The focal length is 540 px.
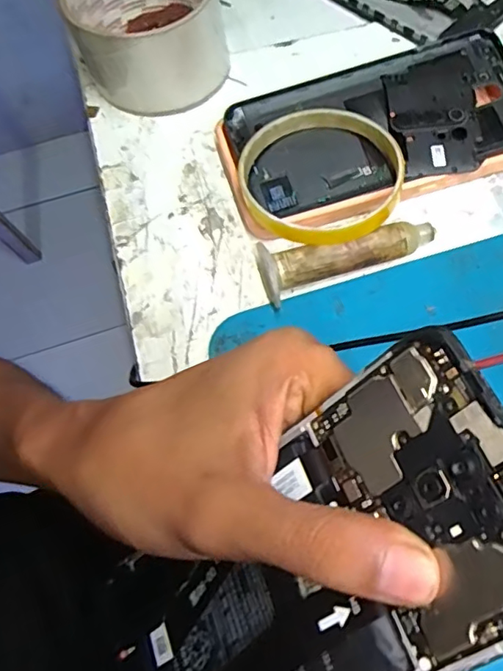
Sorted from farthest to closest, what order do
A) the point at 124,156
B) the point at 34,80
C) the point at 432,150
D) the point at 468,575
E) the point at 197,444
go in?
the point at 34,80
the point at 124,156
the point at 432,150
the point at 197,444
the point at 468,575

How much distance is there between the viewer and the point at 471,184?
27.9cm

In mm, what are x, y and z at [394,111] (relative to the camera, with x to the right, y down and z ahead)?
(79, -123, 284)

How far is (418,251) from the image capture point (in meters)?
0.27

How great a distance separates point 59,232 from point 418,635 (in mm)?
1496

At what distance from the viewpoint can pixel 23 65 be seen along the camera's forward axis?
4.612 feet

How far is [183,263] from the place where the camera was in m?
0.28

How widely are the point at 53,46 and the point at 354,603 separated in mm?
1540

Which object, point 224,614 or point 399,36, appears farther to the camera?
point 399,36

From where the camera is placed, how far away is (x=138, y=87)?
1.024 feet

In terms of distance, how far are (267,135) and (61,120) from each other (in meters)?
1.47

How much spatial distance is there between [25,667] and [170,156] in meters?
0.29

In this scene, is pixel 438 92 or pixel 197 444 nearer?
pixel 197 444

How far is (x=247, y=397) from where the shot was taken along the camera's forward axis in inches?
6.16

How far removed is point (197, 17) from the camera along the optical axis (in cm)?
28.5

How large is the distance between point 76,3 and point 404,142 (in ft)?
0.66

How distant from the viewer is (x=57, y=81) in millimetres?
1467

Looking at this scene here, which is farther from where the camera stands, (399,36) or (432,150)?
(399,36)

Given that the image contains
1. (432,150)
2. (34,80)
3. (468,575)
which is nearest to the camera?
(468,575)

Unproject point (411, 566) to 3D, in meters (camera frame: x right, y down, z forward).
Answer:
(0.037, 0.052, 0.119)

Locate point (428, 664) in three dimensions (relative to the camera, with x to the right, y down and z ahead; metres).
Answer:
(0.041, 0.076, 0.120)

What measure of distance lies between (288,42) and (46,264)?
4.223 feet

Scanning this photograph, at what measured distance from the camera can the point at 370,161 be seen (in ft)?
0.93
